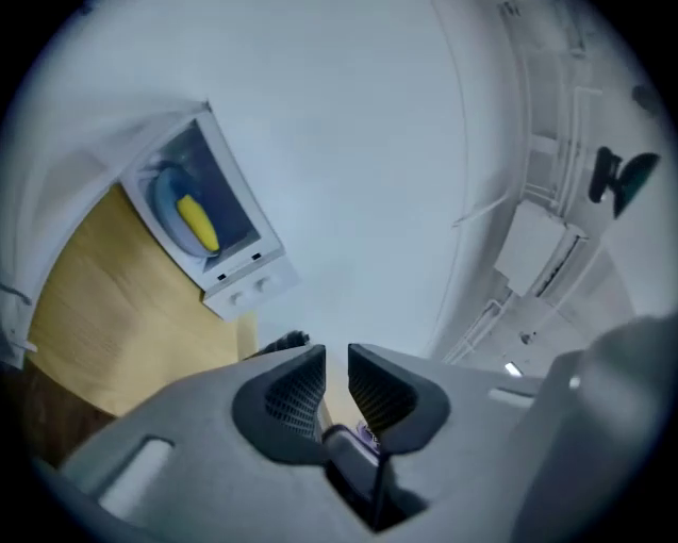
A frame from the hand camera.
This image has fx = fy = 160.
1. As seen in the photo, which lies farther from the camera: the surface at (378, 295) or the surface at (246, 315)? Answer in a sentence.
Of the surface at (378, 295) and the surface at (246, 315), the more distant from the viewpoint is the surface at (378, 295).
2. Find out if the surface at (257, 316) is farther than 33 cm from the camera
Yep.
3. distance from the surface at (200, 267) to the surface at (246, 315)? Answer in a sentence.
The vector from the surface at (200, 267) to the surface at (246, 315) has a length of 25 cm.
4. distance camera the surface at (200, 267)
Answer in a sentence.
The z-distance from the camera to the surface at (200, 267) is 30 cm.
5. Distance to the surface at (339, 338) exceeds distance to the surface at (249, 140) by how much? Answer in a sentence.
Behind the surface at (249, 140), at a greater camera distance, sits the surface at (339, 338), by 82 cm.
6. Between the surface at (249, 140) and the surface at (339, 338), how far is it? Answer in a sentence.
The direct distance between the surface at (339, 338) and the surface at (249, 140) works out to 129 cm.
7. What is the Euclidean distance between the surface at (257, 316) and the surface at (378, 295)? Reply in plain English.
Straight-line distance, the surface at (257, 316) to the surface at (378, 295): 78 cm.
8. Depth reading at the surface at (291, 291)? Answer in a sentence.
Looking through the camera, the surface at (291, 291) is about 80 cm away.
